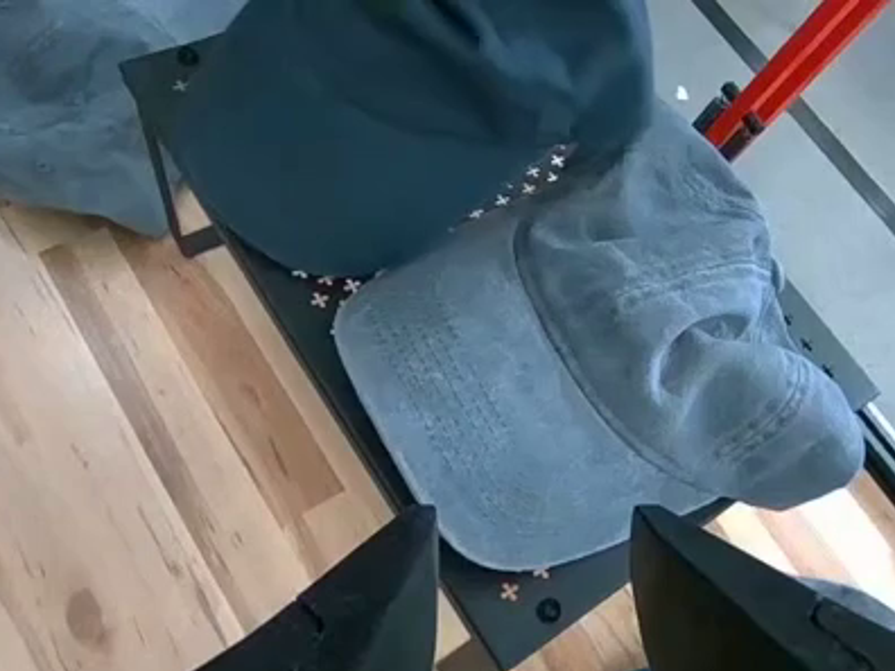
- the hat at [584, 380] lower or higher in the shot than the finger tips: Higher.
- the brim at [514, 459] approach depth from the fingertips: 14.5cm.
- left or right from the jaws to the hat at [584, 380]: Right.
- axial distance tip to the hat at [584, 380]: 16.6cm.
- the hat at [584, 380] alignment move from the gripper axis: 3.0cm right, then 3.3cm down.
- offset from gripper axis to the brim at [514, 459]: 0.3cm right, then 5.6cm down.
